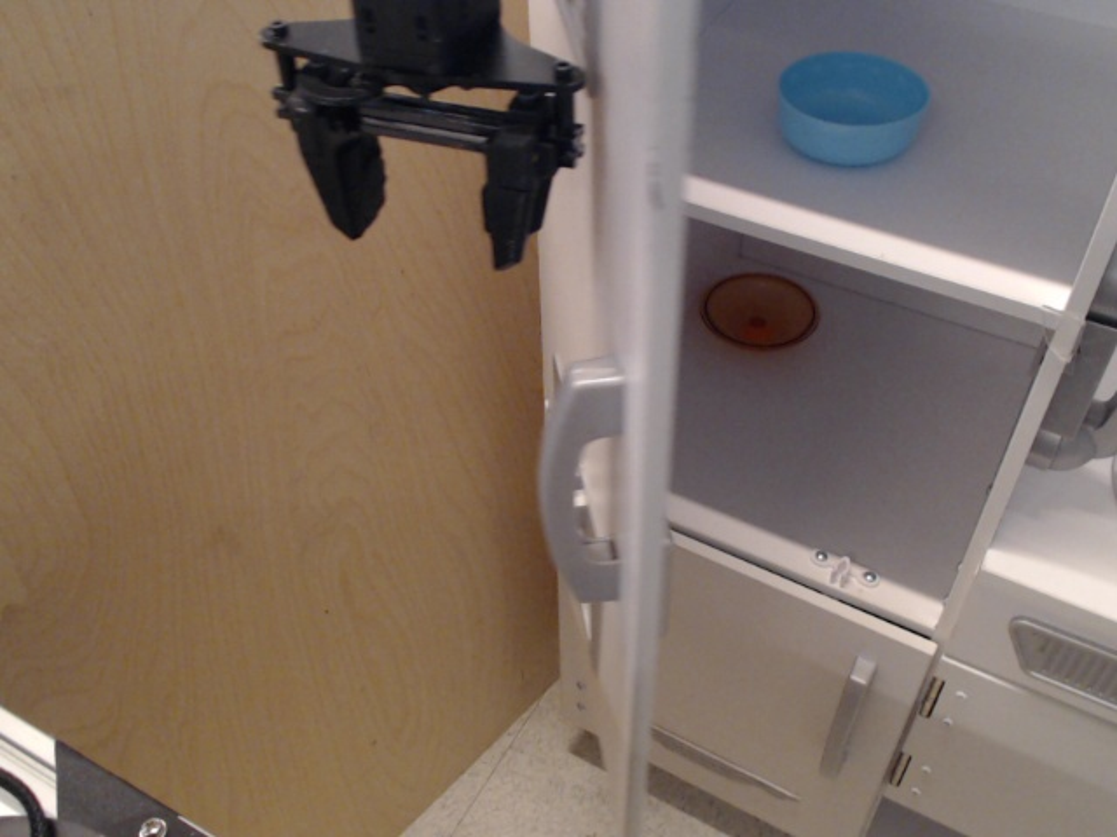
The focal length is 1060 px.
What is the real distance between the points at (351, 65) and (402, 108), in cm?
2.1
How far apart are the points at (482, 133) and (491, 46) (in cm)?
2.6
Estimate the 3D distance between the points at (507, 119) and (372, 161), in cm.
6.7
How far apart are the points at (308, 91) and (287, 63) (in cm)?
1.2
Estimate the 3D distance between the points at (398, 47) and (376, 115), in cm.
3.2
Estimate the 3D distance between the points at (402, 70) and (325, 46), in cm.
3.0
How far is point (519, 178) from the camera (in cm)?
31.9
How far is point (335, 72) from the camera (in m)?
0.335
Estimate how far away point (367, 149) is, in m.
0.358
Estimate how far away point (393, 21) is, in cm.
30.0
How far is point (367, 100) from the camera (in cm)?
33.5
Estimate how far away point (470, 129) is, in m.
0.325
